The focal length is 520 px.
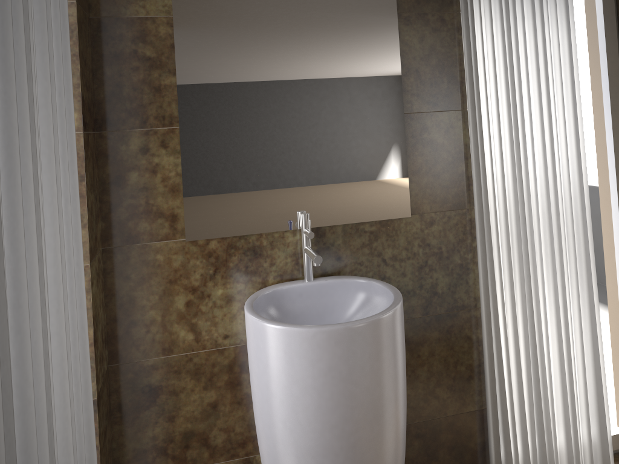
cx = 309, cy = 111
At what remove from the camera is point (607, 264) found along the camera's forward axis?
92.2 inches

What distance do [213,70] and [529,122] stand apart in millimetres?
1159

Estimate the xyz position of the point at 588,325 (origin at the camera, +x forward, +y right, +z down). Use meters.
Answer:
(1.93, 1.03, 0.79)

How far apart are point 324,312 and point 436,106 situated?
80 cm

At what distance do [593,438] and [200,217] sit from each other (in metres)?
1.67

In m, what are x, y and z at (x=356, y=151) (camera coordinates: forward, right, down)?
(1.79, 0.16, 0.14)

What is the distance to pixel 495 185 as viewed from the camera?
1.90m

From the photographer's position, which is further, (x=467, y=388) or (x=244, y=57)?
(x=467, y=388)

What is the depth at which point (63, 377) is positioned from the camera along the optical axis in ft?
2.92

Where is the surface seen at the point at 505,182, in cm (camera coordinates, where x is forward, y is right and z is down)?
(187, 70, 25)

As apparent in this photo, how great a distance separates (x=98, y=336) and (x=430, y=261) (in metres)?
1.09

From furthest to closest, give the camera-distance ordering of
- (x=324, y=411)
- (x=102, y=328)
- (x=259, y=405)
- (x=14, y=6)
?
(x=102, y=328) > (x=259, y=405) > (x=324, y=411) > (x=14, y=6)

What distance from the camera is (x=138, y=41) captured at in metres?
1.65

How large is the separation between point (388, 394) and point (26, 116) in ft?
3.71

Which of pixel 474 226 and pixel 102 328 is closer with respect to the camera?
pixel 102 328

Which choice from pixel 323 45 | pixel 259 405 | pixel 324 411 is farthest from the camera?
pixel 323 45

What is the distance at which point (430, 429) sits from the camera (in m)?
1.82

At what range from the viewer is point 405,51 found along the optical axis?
6.08 ft

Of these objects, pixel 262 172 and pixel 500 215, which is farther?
pixel 500 215

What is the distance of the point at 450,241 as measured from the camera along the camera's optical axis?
1864 millimetres

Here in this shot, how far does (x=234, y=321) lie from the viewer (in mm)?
1683

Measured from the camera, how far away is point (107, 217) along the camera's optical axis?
1610 millimetres

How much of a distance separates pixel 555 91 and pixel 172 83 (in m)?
1.40
